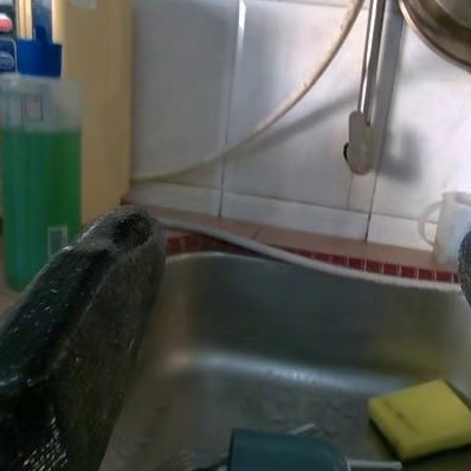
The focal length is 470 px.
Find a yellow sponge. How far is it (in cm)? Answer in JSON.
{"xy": [423, 419], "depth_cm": 47.6}
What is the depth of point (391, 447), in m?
0.470
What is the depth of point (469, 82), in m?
0.543
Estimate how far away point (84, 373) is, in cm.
6.5
